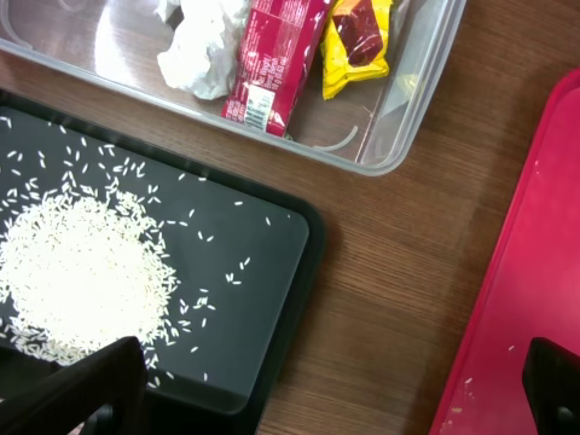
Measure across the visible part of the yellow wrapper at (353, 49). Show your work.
True size ≈ 4.5 cm
Edge pixels: (322, 49), (386, 49)
Size in pixels = 386 - 322 = 64 px
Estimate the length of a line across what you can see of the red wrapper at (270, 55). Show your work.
True size ≈ 4.6 cm
Edge pixels: (241, 46), (308, 69)
Size in pixels = √((308 - 241)² + (69 - 46)²) = 71 px
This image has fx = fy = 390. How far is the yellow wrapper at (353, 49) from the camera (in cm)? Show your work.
Depth = focal length × true size / size in pixels = 390 × 4.5 / 64 = 27.4 cm
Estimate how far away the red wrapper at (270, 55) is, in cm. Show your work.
Depth = focal length × true size / size in pixels = 390 × 4.6 / 71 = 25.3 cm
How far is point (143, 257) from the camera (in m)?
0.287
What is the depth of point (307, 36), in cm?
25.3
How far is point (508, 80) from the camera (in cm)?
31.8
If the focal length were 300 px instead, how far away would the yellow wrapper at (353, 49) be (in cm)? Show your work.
Depth = focal length × true size / size in pixels = 300 × 4.5 / 64 = 21.1 cm
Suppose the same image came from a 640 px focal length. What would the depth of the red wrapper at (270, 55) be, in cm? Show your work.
Depth = focal length × true size / size in pixels = 640 × 4.6 / 71 = 41.5 cm
